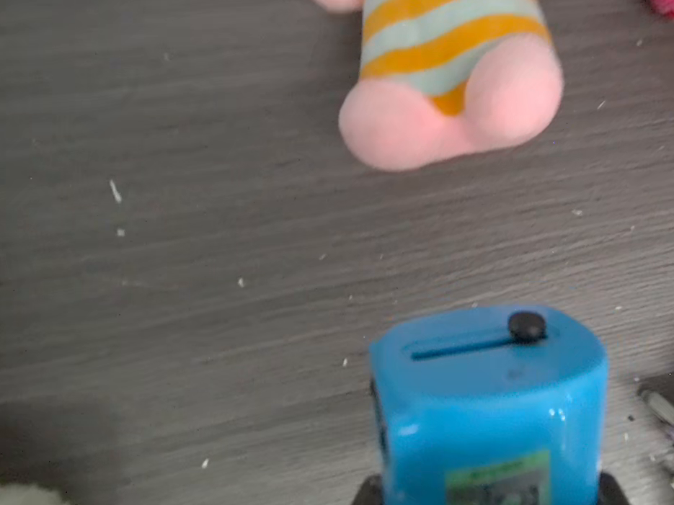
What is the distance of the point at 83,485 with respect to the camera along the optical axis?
0.24 meters

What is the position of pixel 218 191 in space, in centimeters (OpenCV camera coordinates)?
(-5.0, -2.7, 25.0)

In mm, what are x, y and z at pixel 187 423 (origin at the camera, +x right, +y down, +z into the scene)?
(-59, 69, 239)

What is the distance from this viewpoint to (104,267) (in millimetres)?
253

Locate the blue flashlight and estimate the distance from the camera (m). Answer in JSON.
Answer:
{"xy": [486, 399], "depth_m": 0.062}

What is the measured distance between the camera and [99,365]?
248mm

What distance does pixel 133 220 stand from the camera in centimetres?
25.4

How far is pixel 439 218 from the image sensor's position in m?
0.23

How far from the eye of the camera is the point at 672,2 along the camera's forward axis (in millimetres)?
186

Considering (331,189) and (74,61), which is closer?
(331,189)

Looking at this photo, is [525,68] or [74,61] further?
[74,61]

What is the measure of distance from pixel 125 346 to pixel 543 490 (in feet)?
0.71

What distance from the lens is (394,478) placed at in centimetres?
6.7

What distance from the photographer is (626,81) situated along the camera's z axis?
225 mm

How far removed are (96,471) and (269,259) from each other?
105 millimetres

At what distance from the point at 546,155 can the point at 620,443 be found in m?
0.14

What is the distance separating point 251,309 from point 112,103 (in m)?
0.11

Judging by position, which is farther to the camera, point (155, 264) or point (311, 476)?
point (155, 264)
